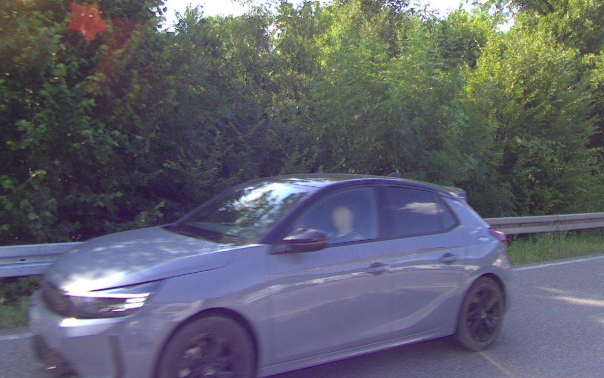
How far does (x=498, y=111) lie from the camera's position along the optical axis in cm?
1406

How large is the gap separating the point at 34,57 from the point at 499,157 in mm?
10560

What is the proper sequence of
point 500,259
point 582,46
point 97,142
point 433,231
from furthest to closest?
1. point 582,46
2. point 97,142
3. point 500,259
4. point 433,231

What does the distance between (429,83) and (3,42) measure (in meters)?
8.27

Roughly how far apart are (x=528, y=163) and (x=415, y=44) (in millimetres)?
4321

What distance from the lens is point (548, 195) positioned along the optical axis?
13.0 metres

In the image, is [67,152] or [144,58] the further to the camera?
[144,58]

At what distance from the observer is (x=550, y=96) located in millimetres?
13137

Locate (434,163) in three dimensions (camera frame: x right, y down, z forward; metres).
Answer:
(2.55, -0.49, 10.35)

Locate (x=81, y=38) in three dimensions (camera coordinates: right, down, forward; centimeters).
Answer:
(-272, -178, 625)

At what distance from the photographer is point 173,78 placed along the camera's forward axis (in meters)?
7.51

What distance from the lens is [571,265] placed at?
8.59 metres

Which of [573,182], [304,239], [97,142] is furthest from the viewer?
[573,182]

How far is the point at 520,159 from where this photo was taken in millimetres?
12788

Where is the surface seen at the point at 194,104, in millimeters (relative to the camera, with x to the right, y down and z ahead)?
(-1910, -1440, 9175)

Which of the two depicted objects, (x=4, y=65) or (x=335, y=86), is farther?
(x=335, y=86)

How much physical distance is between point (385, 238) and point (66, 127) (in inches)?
167

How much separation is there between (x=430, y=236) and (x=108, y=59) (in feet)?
14.8

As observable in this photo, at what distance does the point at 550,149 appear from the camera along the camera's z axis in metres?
13.6

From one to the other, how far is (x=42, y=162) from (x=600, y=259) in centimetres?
885

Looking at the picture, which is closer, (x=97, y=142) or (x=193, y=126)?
(x=97, y=142)

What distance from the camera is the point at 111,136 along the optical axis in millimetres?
6800

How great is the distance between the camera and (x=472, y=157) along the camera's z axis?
1050 cm
